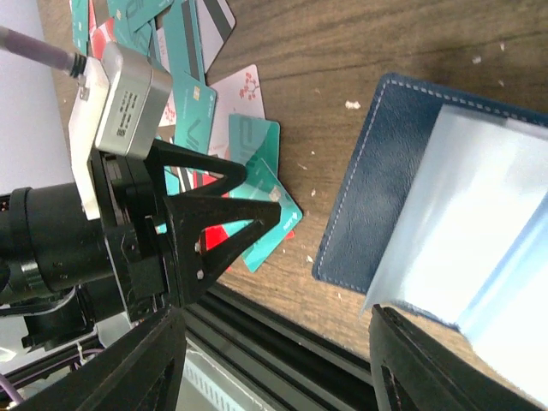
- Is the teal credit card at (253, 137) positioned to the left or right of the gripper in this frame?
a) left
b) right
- a
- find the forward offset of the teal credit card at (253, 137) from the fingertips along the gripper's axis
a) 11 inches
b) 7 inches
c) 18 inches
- b
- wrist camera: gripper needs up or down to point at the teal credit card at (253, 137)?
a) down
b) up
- b
